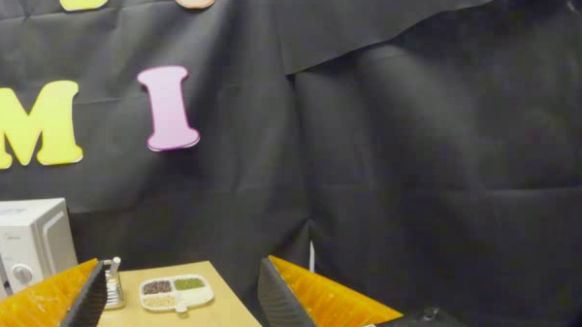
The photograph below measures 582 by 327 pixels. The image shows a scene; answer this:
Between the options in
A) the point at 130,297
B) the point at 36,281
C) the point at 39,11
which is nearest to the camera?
the point at 36,281

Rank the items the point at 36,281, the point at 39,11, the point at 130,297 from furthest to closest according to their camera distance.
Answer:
the point at 39,11 > the point at 130,297 > the point at 36,281

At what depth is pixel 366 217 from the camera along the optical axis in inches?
36.51

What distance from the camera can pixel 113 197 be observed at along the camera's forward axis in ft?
2.748

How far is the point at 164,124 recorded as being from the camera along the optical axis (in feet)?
2.980

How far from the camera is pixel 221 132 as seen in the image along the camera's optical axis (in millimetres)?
1026

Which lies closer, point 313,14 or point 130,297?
point 130,297

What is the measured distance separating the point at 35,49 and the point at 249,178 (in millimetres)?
904

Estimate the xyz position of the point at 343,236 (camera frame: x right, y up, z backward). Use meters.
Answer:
(0.192, -0.270, -1.020)

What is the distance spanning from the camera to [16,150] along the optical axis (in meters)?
0.676

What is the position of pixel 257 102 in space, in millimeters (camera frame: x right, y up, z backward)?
(-112, 241, -1075)

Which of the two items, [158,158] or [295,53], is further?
[295,53]

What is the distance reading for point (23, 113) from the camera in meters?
0.688

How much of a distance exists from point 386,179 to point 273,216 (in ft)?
1.494

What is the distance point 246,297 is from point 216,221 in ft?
1.226

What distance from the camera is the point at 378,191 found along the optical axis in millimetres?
879

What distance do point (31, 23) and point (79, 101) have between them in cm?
39.0

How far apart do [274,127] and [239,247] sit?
49.3 cm

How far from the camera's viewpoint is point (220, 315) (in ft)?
1.813

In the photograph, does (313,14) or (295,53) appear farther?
(295,53)

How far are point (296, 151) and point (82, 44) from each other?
34.20 inches

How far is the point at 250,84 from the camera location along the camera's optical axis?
1065 mm

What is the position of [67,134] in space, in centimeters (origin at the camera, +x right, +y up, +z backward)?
(-67.5, 9.7, -77.0)
